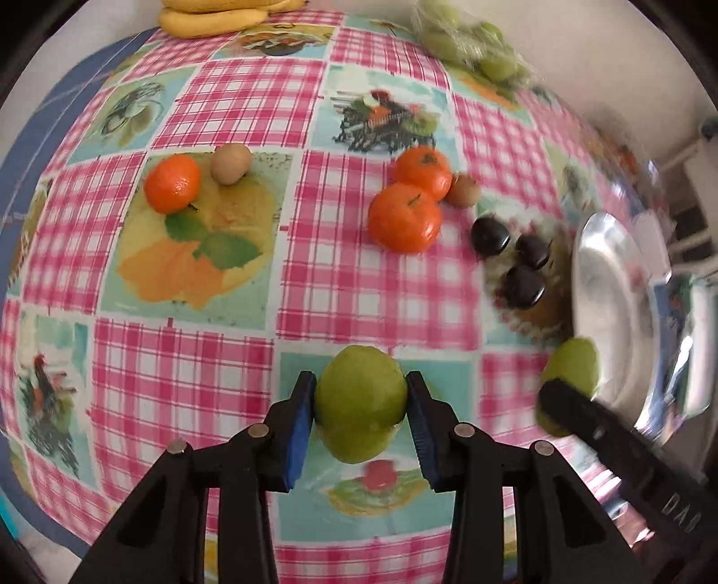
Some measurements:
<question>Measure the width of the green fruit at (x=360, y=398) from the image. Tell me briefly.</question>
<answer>36mm wide.</answer>
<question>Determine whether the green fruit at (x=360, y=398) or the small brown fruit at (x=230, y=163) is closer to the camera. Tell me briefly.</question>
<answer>The green fruit sits closer.</answer>
